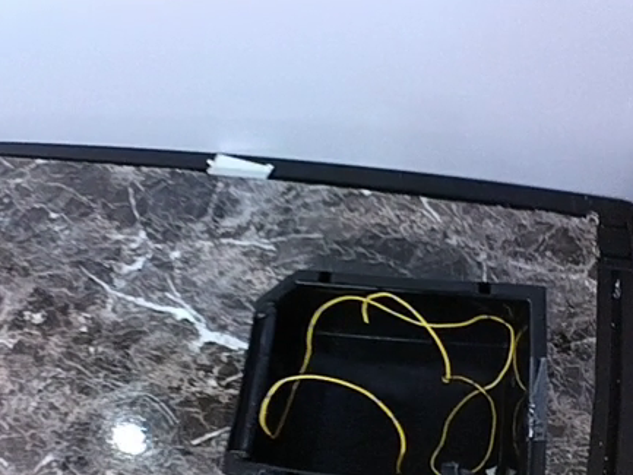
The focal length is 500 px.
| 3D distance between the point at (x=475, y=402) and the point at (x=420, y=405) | 3.6cm |
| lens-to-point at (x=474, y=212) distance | 37.6cm |
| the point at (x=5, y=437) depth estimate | 34.4cm |
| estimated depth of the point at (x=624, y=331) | 32.6cm |
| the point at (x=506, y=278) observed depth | 34.4cm |
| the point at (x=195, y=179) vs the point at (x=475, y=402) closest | The point at (x=475, y=402) |
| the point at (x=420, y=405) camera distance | 30.7cm |
